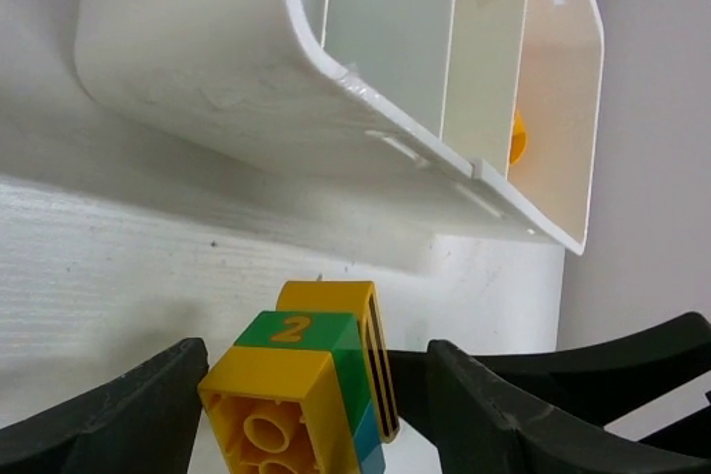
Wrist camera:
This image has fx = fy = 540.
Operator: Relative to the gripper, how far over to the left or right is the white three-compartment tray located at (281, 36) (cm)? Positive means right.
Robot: -0.5
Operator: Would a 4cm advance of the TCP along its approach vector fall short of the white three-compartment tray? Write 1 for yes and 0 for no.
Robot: 0
